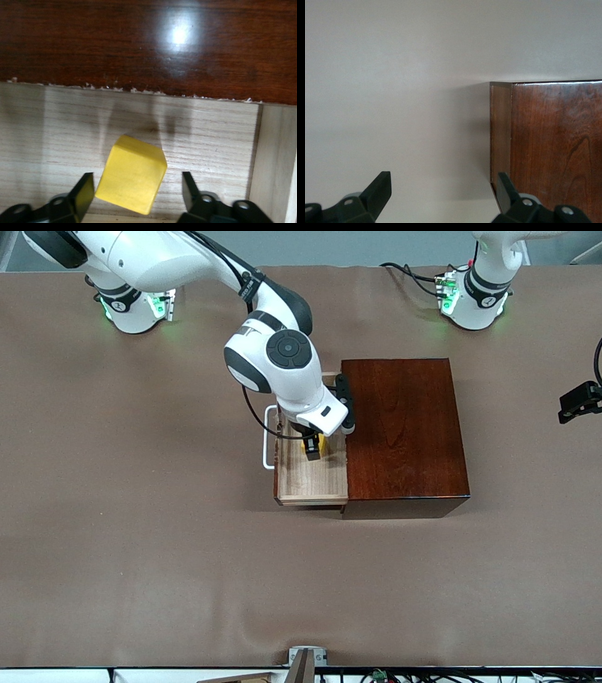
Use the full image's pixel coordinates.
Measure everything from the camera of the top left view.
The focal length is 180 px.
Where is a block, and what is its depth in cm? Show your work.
Pixel: (132, 174)
Opposite edges: (106, 164), (160, 184)
Span in pixels = √((160 - 106)² + (184 - 164)²) = 58 px
True span ≈ 4.9 cm
Distance from the camera = focal length × true span / span in pixels = 180 × 4.9 / 58 = 15.2 cm
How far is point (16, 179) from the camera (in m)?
0.199
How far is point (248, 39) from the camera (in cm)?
10.8
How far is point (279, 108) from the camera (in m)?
0.172
